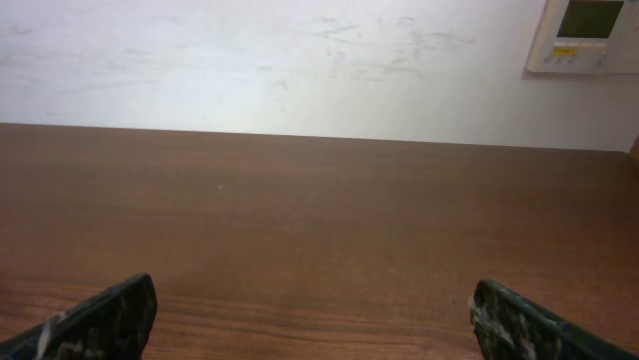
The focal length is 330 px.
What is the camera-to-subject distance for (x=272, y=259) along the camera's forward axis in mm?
343

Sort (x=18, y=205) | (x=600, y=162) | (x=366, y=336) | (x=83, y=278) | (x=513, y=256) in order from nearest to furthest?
1. (x=366, y=336)
2. (x=83, y=278)
3. (x=513, y=256)
4. (x=18, y=205)
5. (x=600, y=162)

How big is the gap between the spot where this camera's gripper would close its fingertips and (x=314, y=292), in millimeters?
224

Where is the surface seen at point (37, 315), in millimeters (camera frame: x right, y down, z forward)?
(-241, 118, 277)

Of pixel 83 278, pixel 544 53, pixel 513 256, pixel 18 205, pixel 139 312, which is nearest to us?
pixel 139 312

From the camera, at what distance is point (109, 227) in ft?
1.244

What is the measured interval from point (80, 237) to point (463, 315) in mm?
409

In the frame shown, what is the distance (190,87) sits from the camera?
589mm

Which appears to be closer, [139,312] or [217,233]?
[139,312]

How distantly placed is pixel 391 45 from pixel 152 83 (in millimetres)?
431

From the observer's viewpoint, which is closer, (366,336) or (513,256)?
(366,336)

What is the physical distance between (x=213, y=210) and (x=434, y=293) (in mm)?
276

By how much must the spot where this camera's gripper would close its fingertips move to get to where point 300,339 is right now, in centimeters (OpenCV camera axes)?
(-1.4, 9.7, 17.0)

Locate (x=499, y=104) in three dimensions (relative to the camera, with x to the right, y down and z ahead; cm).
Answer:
(32.5, -13.2, 57.3)

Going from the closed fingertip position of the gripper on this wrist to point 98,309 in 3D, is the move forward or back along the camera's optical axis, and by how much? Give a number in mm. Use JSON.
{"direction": "back", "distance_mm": 23}

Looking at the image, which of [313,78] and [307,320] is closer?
[307,320]

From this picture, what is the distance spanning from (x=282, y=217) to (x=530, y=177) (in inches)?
15.81

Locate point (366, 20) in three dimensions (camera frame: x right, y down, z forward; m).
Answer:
(0.081, -0.254, 0.520)

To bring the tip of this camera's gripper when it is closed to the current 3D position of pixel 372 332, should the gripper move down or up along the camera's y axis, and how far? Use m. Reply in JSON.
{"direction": "down", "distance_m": 0.094}

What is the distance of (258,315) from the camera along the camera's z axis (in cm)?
28.3

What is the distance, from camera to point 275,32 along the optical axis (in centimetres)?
53.5

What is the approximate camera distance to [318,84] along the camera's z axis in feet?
1.882

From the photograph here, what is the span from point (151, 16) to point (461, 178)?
1.869ft

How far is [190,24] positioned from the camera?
53.6cm

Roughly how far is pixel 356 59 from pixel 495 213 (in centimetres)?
32.4

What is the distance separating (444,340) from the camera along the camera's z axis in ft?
0.876

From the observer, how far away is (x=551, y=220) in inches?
16.37
